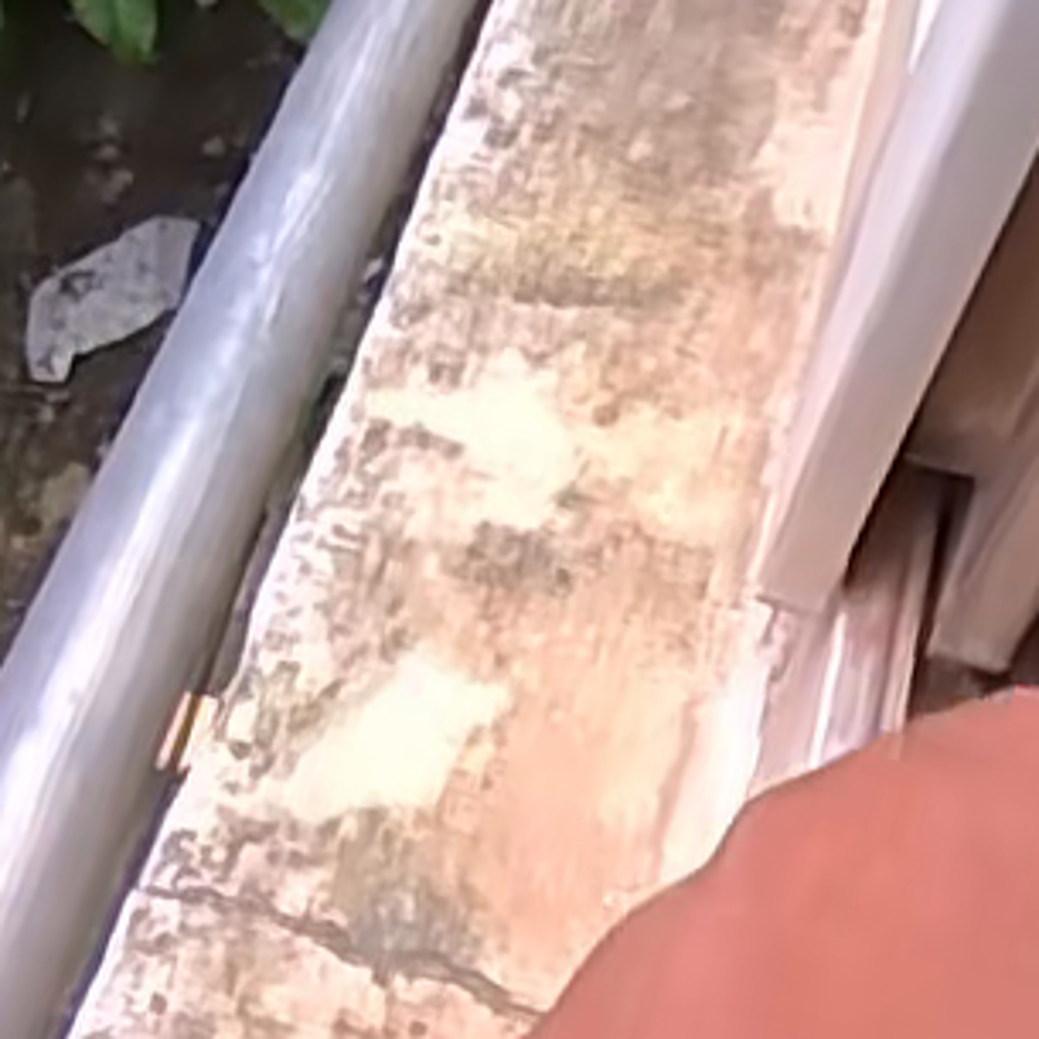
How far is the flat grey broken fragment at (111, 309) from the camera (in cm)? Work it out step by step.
Endpoints: (23, 348), (199, 235)
Real size ≈ 18.9 cm
Size in the image = sqrt((199 - 23)^2 + (348 - 235)^2) = 209 px
Focal length ≈ 1920 px
Distance from the camera = focal length * real size / size in the image = 1920 * 18.9 / 209 = 173.6 cm
